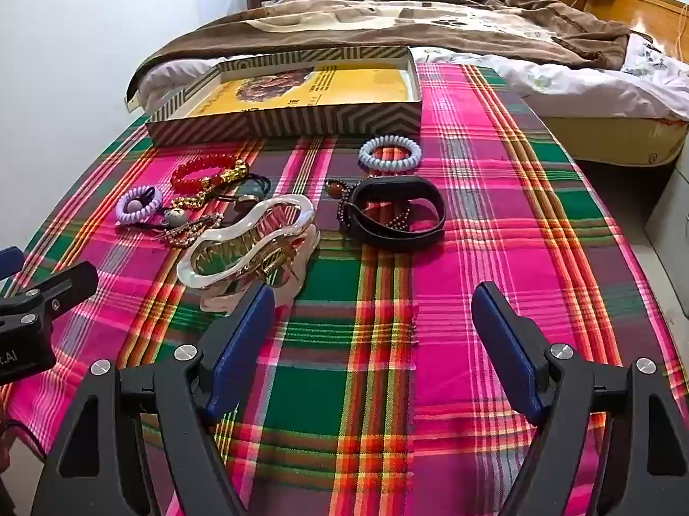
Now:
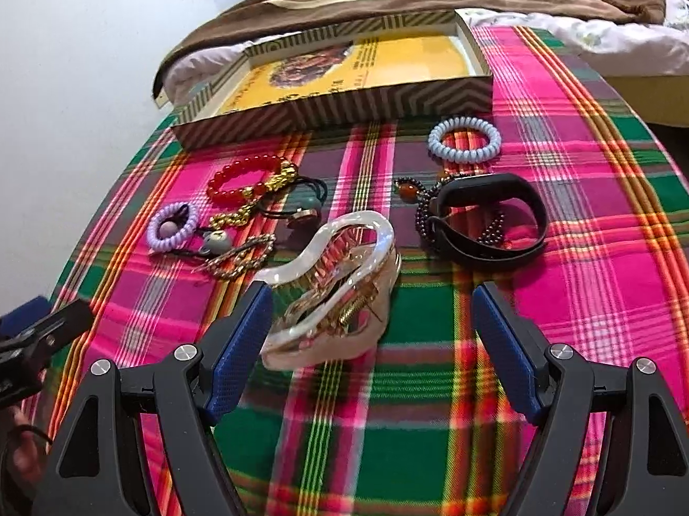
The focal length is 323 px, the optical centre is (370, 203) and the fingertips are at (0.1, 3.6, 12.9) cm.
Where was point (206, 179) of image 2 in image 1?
[171, 170]
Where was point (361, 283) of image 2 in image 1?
[283, 241]
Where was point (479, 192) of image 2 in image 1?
[389, 188]
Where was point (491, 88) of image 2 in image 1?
[420, 112]
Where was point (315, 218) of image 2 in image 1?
[257, 203]
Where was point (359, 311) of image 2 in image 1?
[280, 267]
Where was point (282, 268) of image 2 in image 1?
[224, 229]
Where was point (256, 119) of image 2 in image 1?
[220, 125]
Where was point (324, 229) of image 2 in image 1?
[261, 204]
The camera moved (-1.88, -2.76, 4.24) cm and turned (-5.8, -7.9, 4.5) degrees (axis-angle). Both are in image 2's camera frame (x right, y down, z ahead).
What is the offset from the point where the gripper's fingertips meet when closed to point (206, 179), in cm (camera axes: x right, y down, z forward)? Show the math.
Same point in image 1: (171, 170)
Lens distortion: large, but it mostly cancels out here
Without the rotation = (171, 170) rotated by (5.8, 7.9, -4.5) degrees = (223, 153)
Parallax in y = 153 - 179 = -26 px
Pixels from centre = 153 - 203 = -50 px
Depth = (focal length * move down - pixels from centre * move ahead) / parallax = (323 * (-2.76) - (-50) * 4.24) / (-26) = (-891.48 - (-212)) / (-26) = -679.48 / (-26) = 26.1 cm
Right of the camera ≈ -14.6 cm
Down from the camera ≈ -2.2 cm
From the fingertips = (right, down, depth) - fingertips = (-14.6, -2.2, 26.1) - (0.1, 3.6, 12.9) = (-14.7, -5.8, 13.2) cm
Between the fingers? no
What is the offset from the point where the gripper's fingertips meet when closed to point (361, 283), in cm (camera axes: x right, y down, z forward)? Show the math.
Same point in image 1: (283, 241)
Lens distortion: small
Without the rotation = (283, 241) rotated by (5.8, 7.9, -4.5) degrees = (332, 212)
Parallax in y = 212 - 283 = -71 px
Pixels from centre = 212 - 203 = 9 px
Depth = (focal length * move down - pixels from centre * move ahead) / parallax = (323 * (-2.76) - 9 * 4.24) / (-71) = (-891.48 - 38.16) / (-71) = -929.64 / (-71) = 13.1 cm
Right of the camera = (x - centre x) * depth / focal length = (361 - 370) * 13.1 / 323 = -0.4 cm
Down from the camera = (y - centre y) * depth / focal length = (283 - 203) * 13.1 / 323 = 3.2 cm
From the fingertips = (right, down, depth) - fingertips = (-0.4, 3.2, 13.1) - (0.1, 3.6, 12.9) = (-0.5, -0.4, 0.2) cm
Between the fingers? yes
